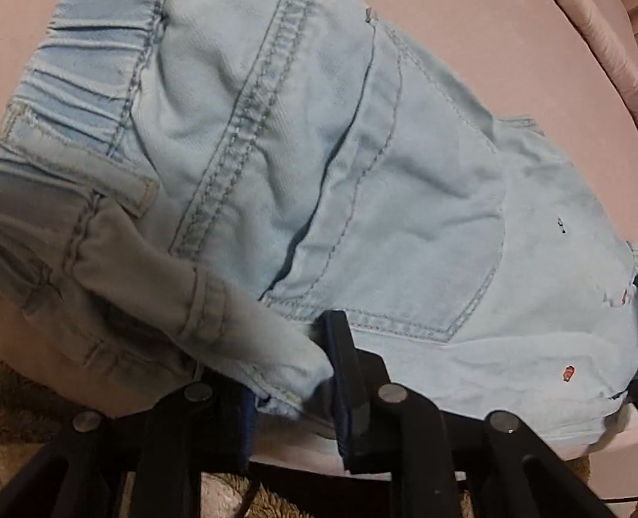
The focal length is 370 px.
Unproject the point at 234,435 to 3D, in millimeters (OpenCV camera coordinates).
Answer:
(-17, 37, 70)

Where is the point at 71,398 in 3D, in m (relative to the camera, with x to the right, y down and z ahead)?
(-0.075, 0.045, 0.090)

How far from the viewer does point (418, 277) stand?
0.485 feet

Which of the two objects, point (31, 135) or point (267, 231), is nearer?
point (31, 135)

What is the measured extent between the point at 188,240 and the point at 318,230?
41 mm

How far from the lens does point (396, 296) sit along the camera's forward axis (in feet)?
0.467

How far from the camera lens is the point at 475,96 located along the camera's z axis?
0.186 metres

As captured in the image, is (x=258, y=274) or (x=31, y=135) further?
(x=258, y=274)

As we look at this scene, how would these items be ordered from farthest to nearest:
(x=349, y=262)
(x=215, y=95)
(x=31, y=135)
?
(x=349, y=262), (x=215, y=95), (x=31, y=135)

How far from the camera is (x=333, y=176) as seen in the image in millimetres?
120

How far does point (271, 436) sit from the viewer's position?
116 mm

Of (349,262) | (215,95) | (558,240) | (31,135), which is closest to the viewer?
(31,135)

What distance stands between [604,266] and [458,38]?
222mm

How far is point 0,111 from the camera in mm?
83

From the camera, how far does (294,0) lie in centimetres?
10.8

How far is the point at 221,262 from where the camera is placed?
0.345 ft

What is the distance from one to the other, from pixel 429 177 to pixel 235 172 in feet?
0.273

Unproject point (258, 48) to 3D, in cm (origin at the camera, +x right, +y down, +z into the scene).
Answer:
(-1.9, -6.5, 10.1)

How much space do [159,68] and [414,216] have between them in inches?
4.26

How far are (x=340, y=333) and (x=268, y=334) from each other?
2.5 cm

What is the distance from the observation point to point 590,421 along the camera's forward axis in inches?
9.14

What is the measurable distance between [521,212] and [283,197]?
0.161m

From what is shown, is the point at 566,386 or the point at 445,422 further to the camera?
the point at 566,386
